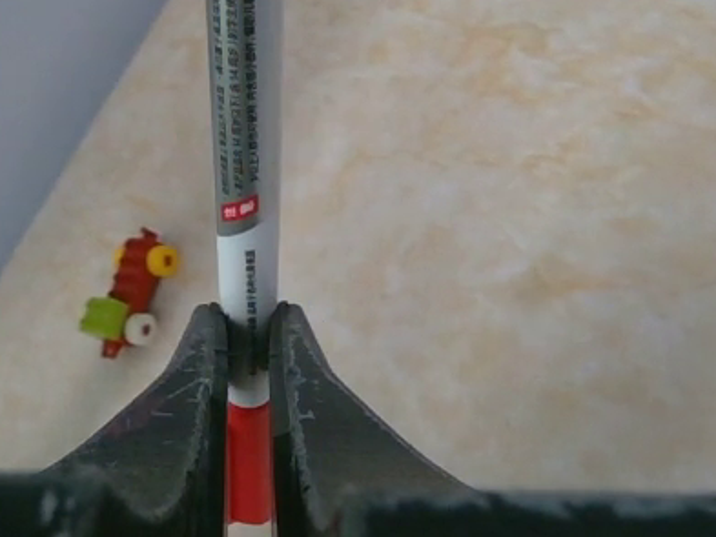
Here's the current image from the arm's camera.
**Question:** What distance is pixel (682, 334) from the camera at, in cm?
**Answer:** 47.1

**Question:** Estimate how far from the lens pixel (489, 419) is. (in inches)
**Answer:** 20.0

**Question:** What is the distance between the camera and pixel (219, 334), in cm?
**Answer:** 11.9

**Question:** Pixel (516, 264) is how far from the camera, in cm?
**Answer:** 53.8

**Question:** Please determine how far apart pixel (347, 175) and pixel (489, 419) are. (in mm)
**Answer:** 232

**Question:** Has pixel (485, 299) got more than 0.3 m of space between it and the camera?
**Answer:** yes

